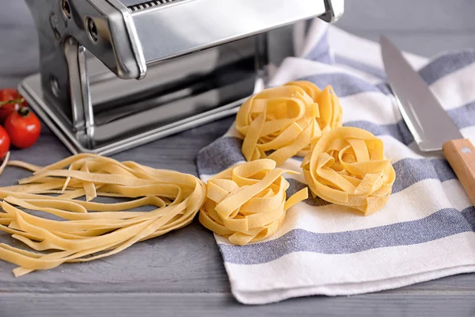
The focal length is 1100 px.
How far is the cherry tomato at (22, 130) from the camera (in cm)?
88.3
